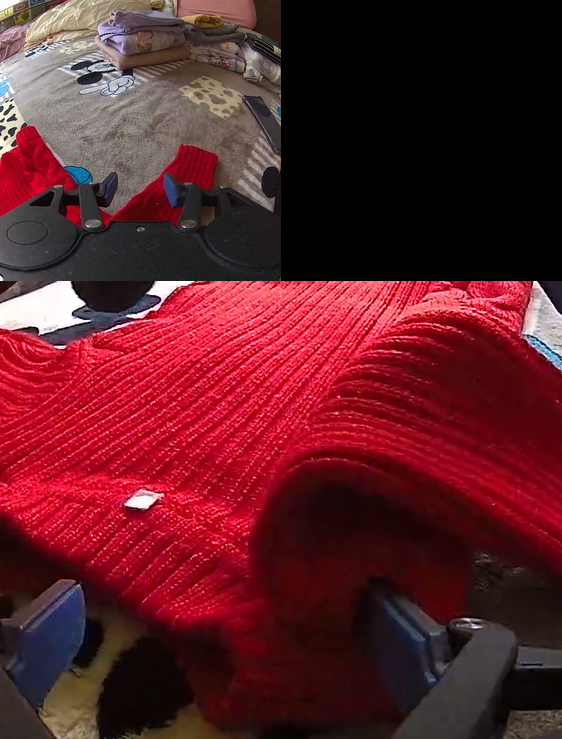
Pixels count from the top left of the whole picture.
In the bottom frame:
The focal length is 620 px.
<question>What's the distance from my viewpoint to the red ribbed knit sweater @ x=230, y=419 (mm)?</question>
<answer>247 millimetres.</answer>
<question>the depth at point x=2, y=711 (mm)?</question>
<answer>67 millimetres.</answer>
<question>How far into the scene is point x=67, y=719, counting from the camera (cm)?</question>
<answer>16.0 centimetres.</answer>
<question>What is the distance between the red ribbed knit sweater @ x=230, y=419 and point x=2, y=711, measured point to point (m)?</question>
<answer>0.190 metres.</answer>
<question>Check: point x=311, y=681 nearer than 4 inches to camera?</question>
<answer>No.</answer>
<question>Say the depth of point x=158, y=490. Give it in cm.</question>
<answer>20.9 centimetres.</answer>
